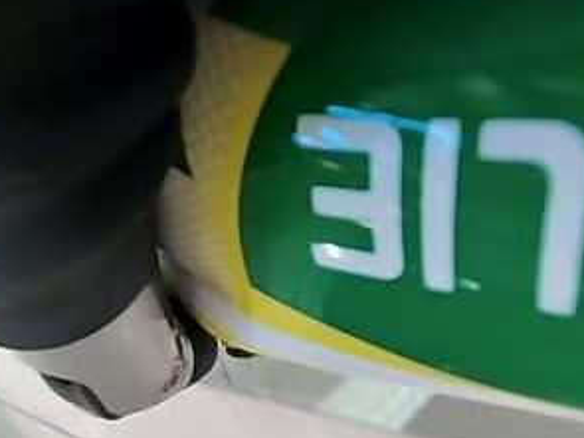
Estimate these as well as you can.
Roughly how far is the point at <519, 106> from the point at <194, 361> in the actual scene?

Roughly 7.0 cm

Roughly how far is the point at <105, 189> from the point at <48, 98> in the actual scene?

Roughly 1.3 cm

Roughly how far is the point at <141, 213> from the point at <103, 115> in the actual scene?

Roughly 1.7 cm

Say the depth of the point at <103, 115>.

Roughly 6.7 cm

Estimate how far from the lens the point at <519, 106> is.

Roughly 9.8 cm

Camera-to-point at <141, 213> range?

Roughly 8.1 cm

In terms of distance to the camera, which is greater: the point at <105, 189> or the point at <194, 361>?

The point at <194, 361>

